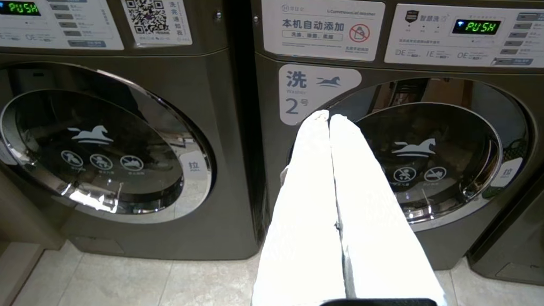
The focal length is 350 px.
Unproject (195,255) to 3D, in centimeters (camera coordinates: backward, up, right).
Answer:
(-131.3, -37.2, -28.1)

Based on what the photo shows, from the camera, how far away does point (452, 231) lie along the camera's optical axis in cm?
102.9

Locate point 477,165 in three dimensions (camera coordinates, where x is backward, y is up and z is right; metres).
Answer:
(-0.820, -0.029, 0.492)

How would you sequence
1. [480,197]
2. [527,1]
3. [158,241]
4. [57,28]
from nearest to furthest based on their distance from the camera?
[527,1]
[57,28]
[480,197]
[158,241]

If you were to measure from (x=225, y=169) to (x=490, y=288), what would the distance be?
3.402 feet

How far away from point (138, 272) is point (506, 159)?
1.26 meters

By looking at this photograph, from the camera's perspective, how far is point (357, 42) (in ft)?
1.94

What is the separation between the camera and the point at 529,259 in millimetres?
1081

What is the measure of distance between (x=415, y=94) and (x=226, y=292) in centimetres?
97.8

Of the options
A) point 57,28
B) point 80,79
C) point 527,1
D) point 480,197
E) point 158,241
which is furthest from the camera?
point 158,241

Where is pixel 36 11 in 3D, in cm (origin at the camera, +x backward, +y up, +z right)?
(-60.8, 23.6, -39.1)

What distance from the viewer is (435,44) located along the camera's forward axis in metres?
0.57

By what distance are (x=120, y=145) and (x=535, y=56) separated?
2.890 ft

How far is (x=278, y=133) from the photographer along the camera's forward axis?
2.586 feet

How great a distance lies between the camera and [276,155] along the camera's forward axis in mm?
854

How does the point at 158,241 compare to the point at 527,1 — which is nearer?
the point at 527,1

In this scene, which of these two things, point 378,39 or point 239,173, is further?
point 239,173

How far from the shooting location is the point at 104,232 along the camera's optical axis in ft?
4.06

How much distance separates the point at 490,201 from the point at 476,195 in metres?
0.06

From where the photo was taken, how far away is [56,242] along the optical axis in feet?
4.55

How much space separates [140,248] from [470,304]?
118.1cm

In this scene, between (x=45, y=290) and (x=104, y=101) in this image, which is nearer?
(x=104, y=101)

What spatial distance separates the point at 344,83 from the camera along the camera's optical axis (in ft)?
2.16
